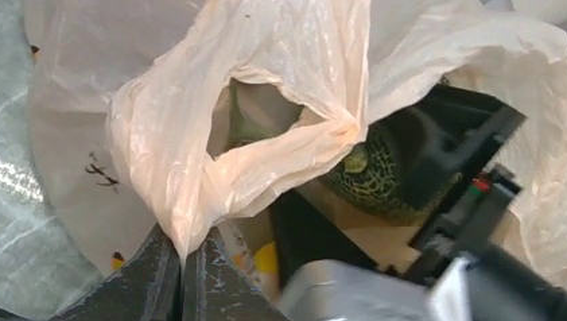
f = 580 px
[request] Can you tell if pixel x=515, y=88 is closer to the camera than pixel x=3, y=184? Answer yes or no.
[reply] yes
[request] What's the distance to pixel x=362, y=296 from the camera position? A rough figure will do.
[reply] roughly 163 millimeters
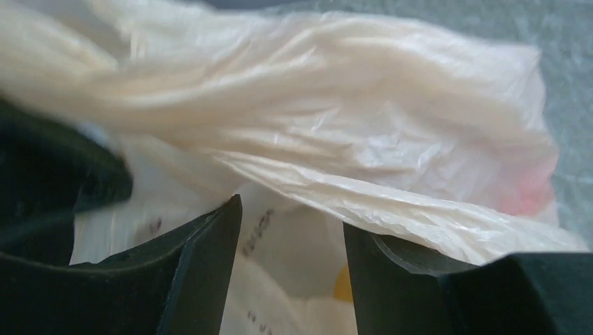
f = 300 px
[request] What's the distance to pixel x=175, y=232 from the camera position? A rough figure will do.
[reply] roughly 99 millimeters
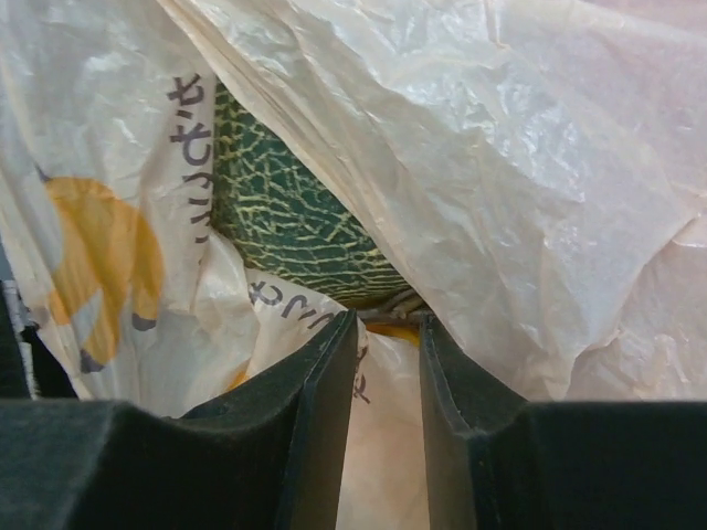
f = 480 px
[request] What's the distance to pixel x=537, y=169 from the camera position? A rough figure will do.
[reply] roughly 81 millimeters
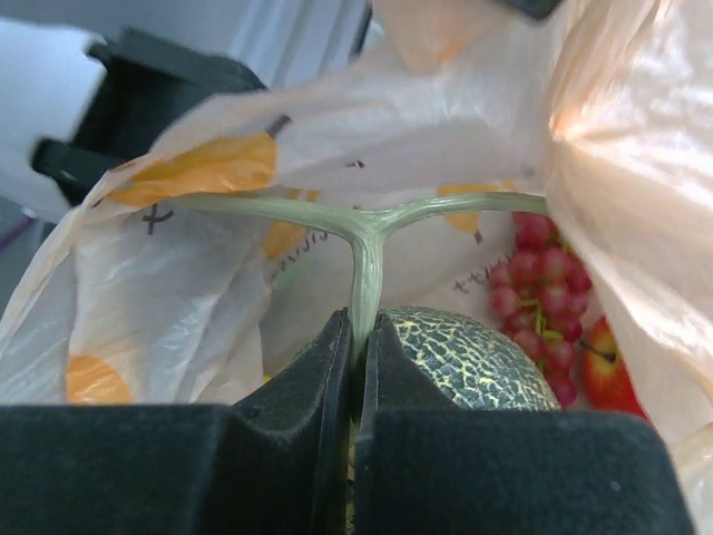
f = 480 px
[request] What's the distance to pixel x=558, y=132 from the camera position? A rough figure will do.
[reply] roughly 127 millimeters
